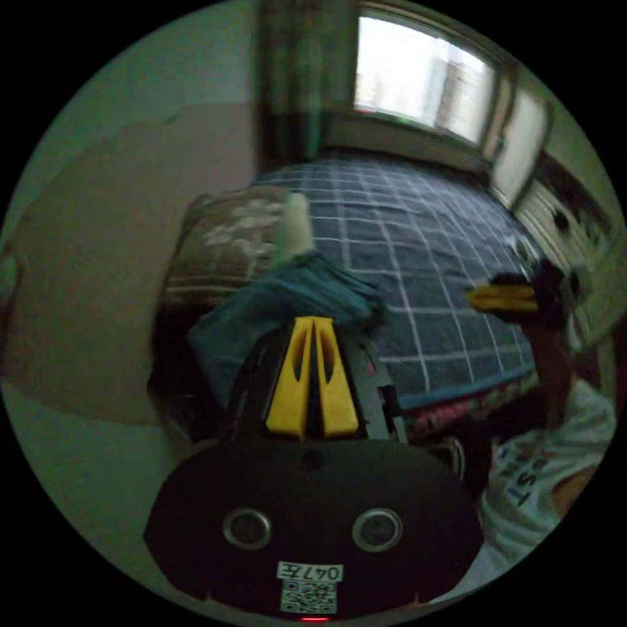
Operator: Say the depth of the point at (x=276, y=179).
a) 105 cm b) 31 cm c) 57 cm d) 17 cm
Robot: a
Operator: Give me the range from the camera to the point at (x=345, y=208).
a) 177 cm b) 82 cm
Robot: b
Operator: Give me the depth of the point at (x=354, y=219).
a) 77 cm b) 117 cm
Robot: a
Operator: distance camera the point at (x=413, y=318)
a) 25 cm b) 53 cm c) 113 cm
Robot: b
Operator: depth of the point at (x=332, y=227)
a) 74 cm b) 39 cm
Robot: a
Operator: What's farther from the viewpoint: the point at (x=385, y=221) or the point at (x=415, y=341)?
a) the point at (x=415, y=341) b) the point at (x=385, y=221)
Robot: b
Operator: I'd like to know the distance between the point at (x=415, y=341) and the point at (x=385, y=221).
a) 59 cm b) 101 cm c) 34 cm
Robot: a
